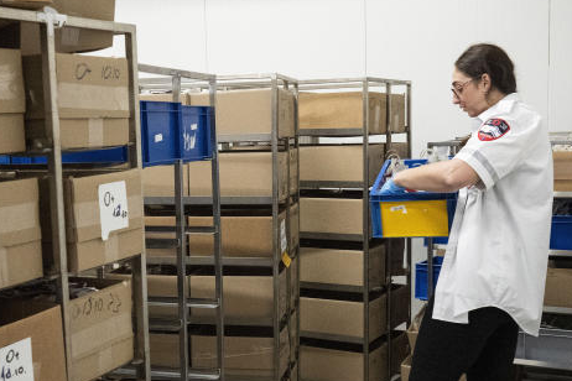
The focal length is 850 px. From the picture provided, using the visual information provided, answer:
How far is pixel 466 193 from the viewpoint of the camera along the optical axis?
291 cm

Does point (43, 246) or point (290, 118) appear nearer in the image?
point (43, 246)

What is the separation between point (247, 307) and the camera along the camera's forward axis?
370 cm

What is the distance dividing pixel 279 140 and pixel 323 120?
0.49m

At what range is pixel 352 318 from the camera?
4.27 m

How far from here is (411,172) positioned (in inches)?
114

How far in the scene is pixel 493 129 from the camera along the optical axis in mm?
2791

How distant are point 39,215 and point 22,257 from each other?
0.12 metres

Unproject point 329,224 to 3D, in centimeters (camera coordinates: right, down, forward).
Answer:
(22, 18, 435)

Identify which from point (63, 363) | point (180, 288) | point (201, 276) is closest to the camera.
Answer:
point (63, 363)

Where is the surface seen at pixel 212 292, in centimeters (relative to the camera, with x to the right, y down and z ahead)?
(-32, 44, 363)

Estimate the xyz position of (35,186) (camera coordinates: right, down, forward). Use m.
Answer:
(-0.57, -0.01, 1.91)

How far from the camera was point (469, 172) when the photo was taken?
276cm

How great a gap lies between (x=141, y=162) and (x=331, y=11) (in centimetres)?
365

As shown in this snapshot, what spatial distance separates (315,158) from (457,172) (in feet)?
5.44

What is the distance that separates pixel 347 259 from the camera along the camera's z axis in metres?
4.29

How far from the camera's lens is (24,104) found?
6.37 ft

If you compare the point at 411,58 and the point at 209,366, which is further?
the point at 411,58

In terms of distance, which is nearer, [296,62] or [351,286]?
[351,286]

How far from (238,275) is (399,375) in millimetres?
1263

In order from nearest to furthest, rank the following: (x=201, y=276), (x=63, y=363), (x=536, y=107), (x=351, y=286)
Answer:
(x=63, y=363), (x=201, y=276), (x=351, y=286), (x=536, y=107)

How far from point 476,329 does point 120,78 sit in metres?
1.44

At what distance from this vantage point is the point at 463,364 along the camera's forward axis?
112 inches
